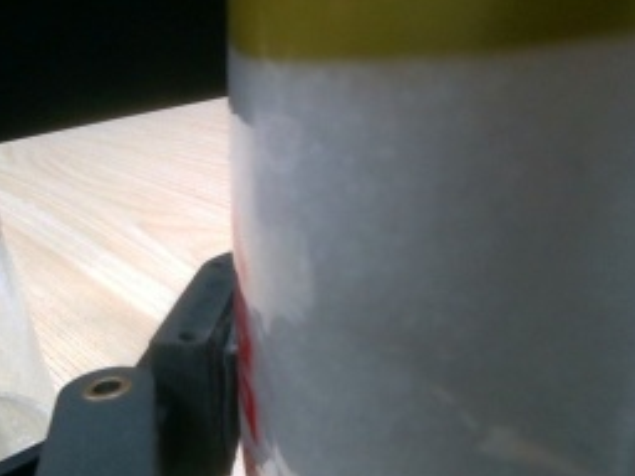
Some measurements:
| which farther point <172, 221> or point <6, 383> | point <172, 221> |
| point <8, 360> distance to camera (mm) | 152 |
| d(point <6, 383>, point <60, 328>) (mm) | 98 |
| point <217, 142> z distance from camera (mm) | 508 |
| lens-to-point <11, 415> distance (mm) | 153 |
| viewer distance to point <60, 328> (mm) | 245 |
